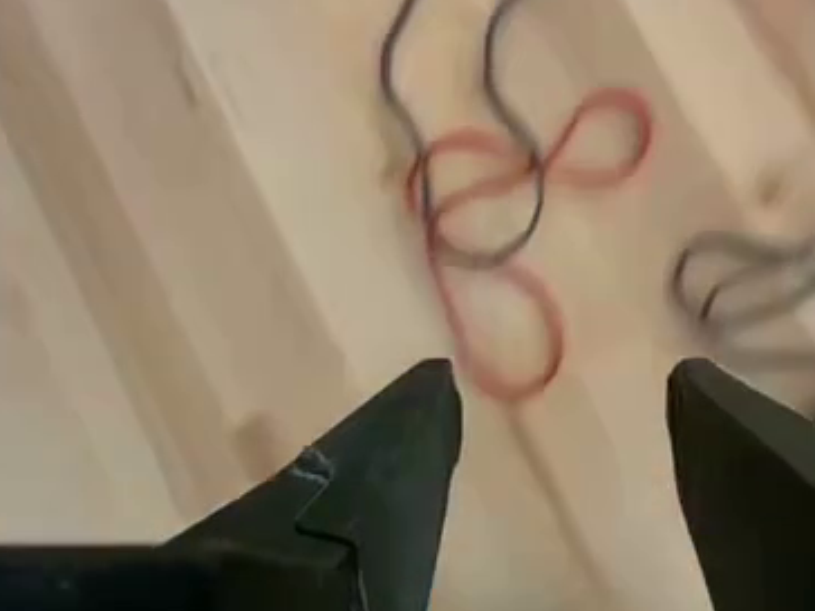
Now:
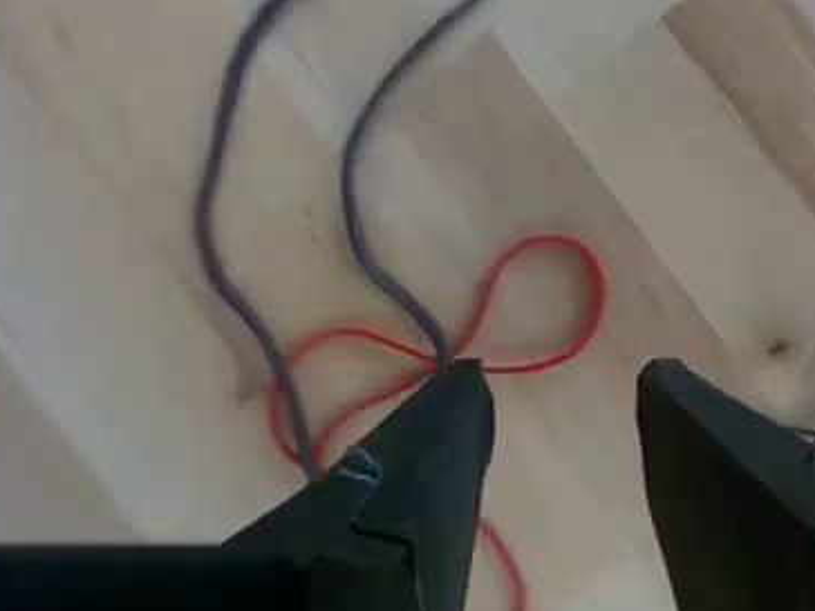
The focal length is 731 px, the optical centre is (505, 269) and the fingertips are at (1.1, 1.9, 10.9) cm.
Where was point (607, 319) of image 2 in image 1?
[650, 158]
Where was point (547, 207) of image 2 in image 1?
[620, 75]
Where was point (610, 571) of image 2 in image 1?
[632, 342]
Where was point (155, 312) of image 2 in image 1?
[340, 111]
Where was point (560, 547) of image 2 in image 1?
[594, 315]
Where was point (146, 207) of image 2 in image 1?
[349, 44]
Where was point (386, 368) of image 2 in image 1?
[492, 170]
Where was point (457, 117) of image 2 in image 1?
[569, 11]
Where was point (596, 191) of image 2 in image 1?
[655, 71]
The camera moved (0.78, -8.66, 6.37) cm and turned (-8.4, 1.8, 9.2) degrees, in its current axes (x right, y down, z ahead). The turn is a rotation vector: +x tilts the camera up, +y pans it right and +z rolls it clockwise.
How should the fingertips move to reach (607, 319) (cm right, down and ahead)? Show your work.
Match in image 1: (650, 158)
Lens distortion: small
Corrected for the turn = (650, 158) rotated by (8.4, -1.8, -9.2) degrees = (602, 25)
Parallax in y = 25 - 319 = -294 px
Pixels from centre = 25 - 269 = -244 px
Depth = (focal length * move down - pixels from centre * move ahead) / parallax = (731 * (-8.66) - (-244) * 6.37) / (-294) = (-6330.46 - (-1554.28)) / (-294) = -4776.18 / (-294) = 16.2 cm
Right of the camera = (x - centre x) * depth / focal length = (607 - 505) * 16.2 / 731 = 2.3 cm
Down from the camera = (y - centre y) * depth / focal length = (319 - 269) * 16.2 / 731 = 1.1 cm
Offset = (right, down, depth) - fingertips = (2.3, 1.1, 16.2) - (1.1, 1.9, 10.9) = (1.2, -0.8, 5.3) cm
If I closed now, would that point be between the fingertips? no
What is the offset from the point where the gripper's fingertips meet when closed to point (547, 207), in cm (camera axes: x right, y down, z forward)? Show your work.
Match in image 1: (620, 75)
Lens distortion: small
Corrected for the turn = (620, 75) rotated by (8.4, -1.8, -9.2) degrees = (559, -59)
Parallax in y = -59 - 207 = -266 px
Pixels from centre = -59 - 269 = -328 px
Depth = (focal length * move down - pixels from centre * move ahead) / parallax = (731 * (-8.66) - (-328) * 6.37) / (-266) = (-6330.46 - (-2089.36)) / (-266) = -4241.1 / (-266) = 15.9 cm
Right of the camera = (x - centre x) * depth / focal length = (547 - 505) * 15.9 / 731 = 0.9 cm
Down from the camera = (y - centre y) * depth / focal length = (207 - 269) * 15.9 / 731 = -1.3 cm
Offset = (right, down, depth) - fingertips = (0.9, -1.3, 15.9) - (1.1, 1.9, 10.9) = (-0.2, -3.2, 5.0) cm
If I closed now, would that point be between the fingertips? no
